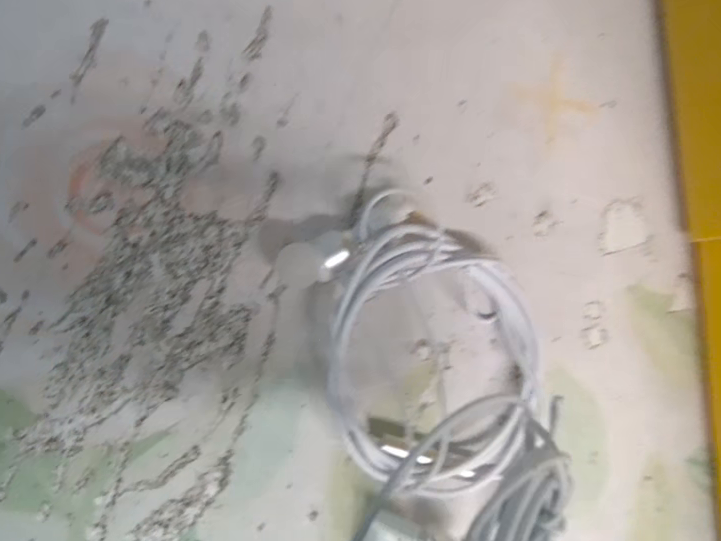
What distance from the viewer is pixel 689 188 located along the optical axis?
219mm

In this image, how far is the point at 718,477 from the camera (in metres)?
0.23

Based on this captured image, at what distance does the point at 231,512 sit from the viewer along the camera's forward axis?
200 millimetres

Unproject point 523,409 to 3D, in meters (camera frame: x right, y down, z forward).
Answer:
(0.055, 0.043, 0.216)

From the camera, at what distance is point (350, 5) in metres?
0.21

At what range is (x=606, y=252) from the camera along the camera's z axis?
8.87 inches

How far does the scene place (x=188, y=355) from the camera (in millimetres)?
199

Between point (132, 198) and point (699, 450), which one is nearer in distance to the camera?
point (132, 198)

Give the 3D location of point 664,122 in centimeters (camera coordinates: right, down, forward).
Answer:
(11.3, -5.0, 23.1)

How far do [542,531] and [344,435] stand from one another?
0.11 meters

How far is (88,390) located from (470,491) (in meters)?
0.11

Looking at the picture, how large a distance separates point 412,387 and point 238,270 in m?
0.06

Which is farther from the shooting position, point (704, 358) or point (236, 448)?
point (704, 358)

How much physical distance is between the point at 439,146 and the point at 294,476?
103 millimetres

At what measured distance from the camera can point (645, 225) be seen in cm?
22.8

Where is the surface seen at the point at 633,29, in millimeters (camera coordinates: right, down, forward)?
(100, -82, 229)

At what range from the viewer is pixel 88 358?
0.636 ft

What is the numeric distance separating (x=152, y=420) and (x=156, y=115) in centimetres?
7.9

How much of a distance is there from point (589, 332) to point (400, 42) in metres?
0.11

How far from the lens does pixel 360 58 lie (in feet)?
0.69
